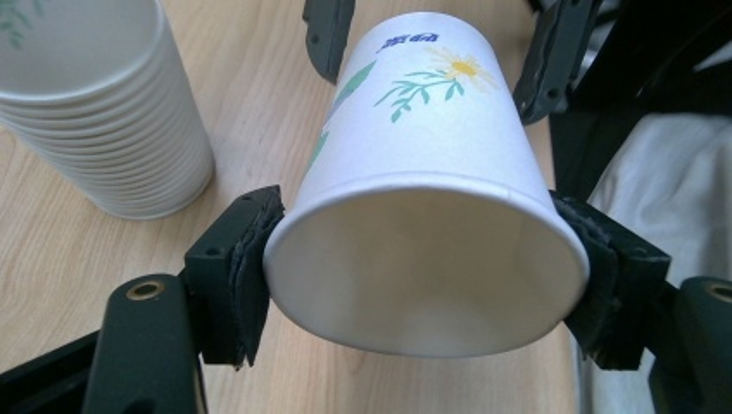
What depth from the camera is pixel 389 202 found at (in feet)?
0.209

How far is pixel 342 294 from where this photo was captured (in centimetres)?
8.1

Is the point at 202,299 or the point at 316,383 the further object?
the point at 316,383

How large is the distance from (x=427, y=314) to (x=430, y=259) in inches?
0.68

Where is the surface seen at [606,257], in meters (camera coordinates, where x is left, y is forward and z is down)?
(-0.045, 0.070, 0.010)

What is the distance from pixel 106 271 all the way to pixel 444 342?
0.188m

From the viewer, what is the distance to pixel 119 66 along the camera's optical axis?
0.128m

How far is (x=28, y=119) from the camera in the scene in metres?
0.130

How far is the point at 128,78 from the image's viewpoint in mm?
133

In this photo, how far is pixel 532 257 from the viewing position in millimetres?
69

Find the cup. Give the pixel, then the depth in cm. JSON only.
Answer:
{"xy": [432, 173], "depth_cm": 6.1}

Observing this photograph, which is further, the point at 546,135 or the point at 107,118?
the point at 546,135

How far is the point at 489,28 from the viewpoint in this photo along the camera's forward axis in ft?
1.079

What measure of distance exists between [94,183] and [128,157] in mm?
28

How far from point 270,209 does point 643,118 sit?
30.2cm

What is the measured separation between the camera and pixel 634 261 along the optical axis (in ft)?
0.216

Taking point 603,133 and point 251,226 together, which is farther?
point 603,133

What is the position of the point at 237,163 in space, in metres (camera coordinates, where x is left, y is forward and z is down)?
(0.080, 0.234, -0.028)
